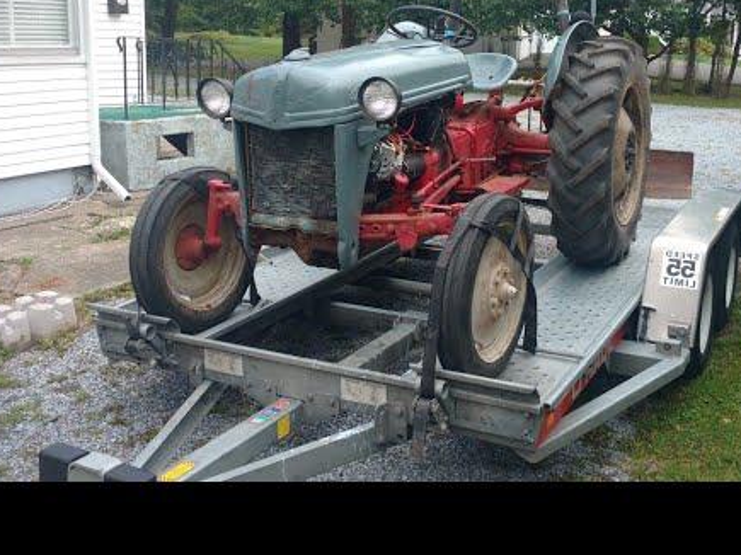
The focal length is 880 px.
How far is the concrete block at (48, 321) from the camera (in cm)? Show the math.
Endpoints: (28, 321), (64, 321)
Real size: about 21.6 cm
Apparent size = 64 - 28 = 36 px
Distance from the camera = focal length * real size / apparent size = 880 * 21.6 / 36 = 528.0 cm
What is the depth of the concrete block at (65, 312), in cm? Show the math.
Endpoints: (58, 295), (74, 327)
Real size: about 21.9 cm
Apparent size = sqrt((74 - 58)^2 + (327 - 295)^2) = 36 px
Distance from the camera = focal length * real size / apparent size = 880 * 21.9 / 36 = 535.3 cm
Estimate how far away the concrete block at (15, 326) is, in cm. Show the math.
Endpoints: (15, 309), (18, 348)
Real size: about 22.7 cm
Apparent size = sqrt((18 - 15)^2 + (348 - 309)^2) = 39 px
Distance from the camera = focal length * real size / apparent size = 880 * 22.7 / 39 = 512.2 cm
